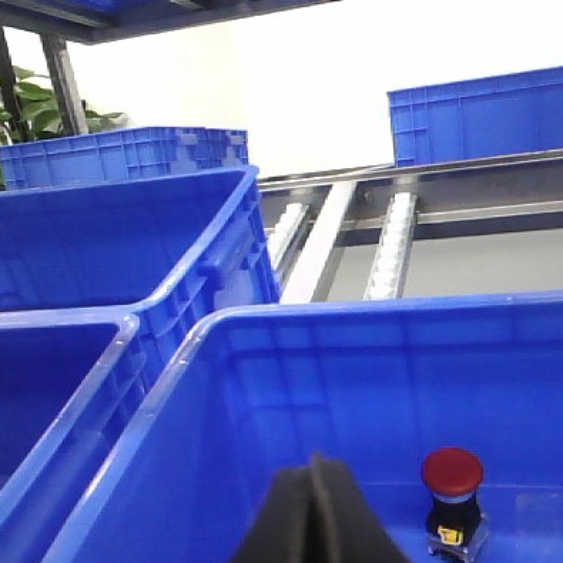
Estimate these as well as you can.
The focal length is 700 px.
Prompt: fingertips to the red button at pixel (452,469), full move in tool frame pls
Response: Right: 9.4 centimeters, then down: 16.7 centimeters, then forward: 27.9 centimeters

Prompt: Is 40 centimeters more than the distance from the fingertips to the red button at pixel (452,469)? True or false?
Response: True

